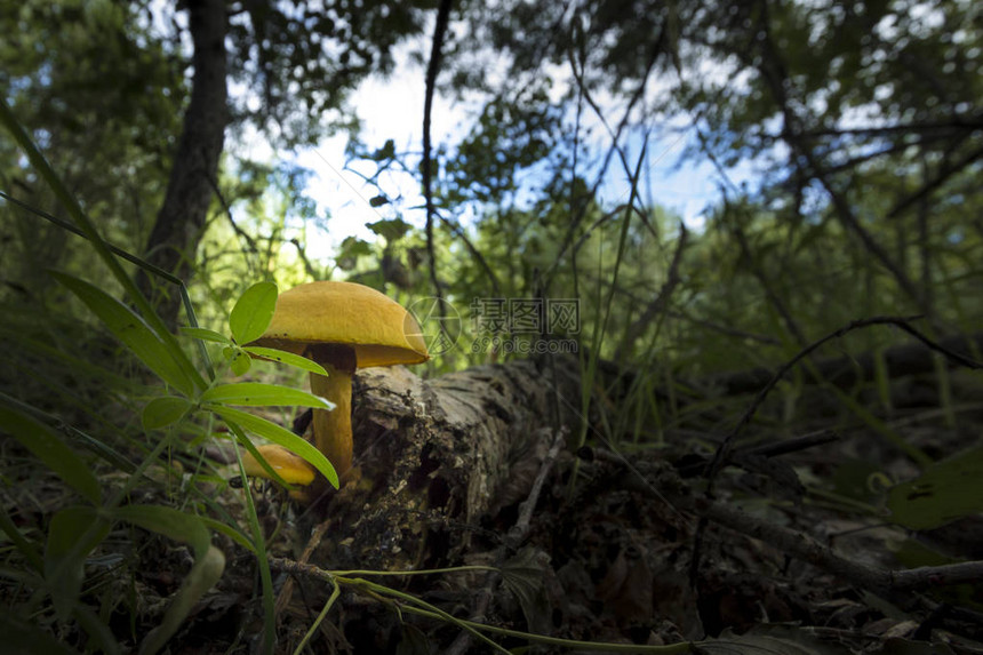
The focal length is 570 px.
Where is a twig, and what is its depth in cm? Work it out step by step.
Pixel: (303, 560)
Edge pixels: (273, 615), (327, 519)
Size in pixels = √((327 − 273)² + (615 − 519)²) = 110 px
True size ≈ 4.7 cm
Distance from the camera = focal length × true size / size in pixels = 570 × 4.7 / 110 = 24.4 cm
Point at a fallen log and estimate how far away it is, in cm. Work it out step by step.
Pixel: (439, 456)
Edge pixels: (311, 559), (569, 358)
Size in pixels = √((569 − 311)² + (559 − 358)²) = 327 px
True size ≈ 16.1 cm
Distance from the camera = focal length × true size / size in pixels = 570 × 16.1 / 327 = 28.1 cm
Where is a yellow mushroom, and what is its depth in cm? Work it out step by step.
Pixel: (341, 349)
Edge pixels: (338, 477), (343, 282)
Size in pixels = √((343 − 338)² + (477 − 282)²) = 195 px
True size ≈ 9.1 cm
Distance from the camera = focal length × true size / size in pixels = 570 × 9.1 / 195 = 26.6 cm
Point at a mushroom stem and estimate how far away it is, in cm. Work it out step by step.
Pixel: (341, 397)
Edge pixels: (332, 345), (338, 478)
Size in pixels = √((338 − 332)² + (478 − 345)²) = 133 px
True size ≈ 6.5 cm
Distance from the camera = focal length × true size / size in pixels = 570 × 6.5 / 133 = 27.9 cm
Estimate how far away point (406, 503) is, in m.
0.27
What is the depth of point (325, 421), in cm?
27.3
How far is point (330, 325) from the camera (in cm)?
25.5
